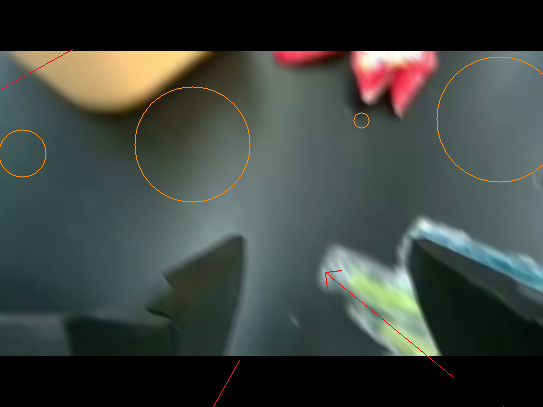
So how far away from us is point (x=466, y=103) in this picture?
Depth: 247 mm.

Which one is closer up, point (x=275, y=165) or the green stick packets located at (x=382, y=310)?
The green stick packets located at (x=382, y=310) is closest.

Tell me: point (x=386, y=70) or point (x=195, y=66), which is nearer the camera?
I'd say point (x=386, y=70).

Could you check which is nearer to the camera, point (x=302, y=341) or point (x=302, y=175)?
The closer one is point (x=302, y=341).

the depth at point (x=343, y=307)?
The depth is 205 mm.

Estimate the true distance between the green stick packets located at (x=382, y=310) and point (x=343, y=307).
About 24 mm.

